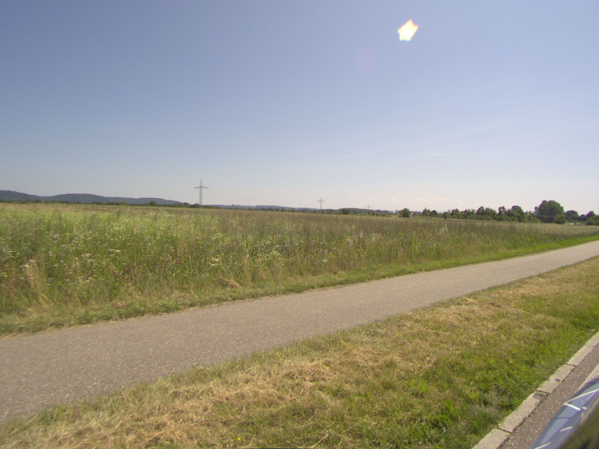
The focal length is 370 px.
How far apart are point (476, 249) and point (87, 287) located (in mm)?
18699

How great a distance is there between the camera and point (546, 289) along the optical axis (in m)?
8.85

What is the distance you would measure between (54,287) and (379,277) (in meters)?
8.66

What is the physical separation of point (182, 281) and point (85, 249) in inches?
179

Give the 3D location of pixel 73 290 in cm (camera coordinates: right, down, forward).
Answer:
(-480, 136, 762)

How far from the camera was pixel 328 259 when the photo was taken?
13083 millimetres

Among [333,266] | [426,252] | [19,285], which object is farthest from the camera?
[426,252]

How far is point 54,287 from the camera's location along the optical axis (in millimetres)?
8190

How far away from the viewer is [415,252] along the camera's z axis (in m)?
15.6

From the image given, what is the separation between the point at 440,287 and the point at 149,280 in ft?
25.0

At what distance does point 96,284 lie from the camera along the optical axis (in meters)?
7.73

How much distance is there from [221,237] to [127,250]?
172 inches

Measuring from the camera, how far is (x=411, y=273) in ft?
42.2

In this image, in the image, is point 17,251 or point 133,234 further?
point 133,234

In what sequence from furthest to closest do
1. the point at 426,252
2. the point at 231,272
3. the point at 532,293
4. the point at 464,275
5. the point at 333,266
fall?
the point at 426,252 → the point at 464,275 → the point at 333,266 → the point at 231,272 → the point at 532,293

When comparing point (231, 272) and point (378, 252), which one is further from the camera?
point (378, 252)

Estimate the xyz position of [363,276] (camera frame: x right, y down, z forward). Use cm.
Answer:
(188, 148, 1122)

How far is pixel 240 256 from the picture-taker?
11517 mm

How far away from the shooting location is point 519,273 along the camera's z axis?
1363 cm

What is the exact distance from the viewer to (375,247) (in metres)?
15.6

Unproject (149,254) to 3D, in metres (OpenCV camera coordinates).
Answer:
(-4.96, 0.97, 11.99)

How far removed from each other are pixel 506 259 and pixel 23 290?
63.2ft

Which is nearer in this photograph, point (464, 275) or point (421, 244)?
point (464, 275)
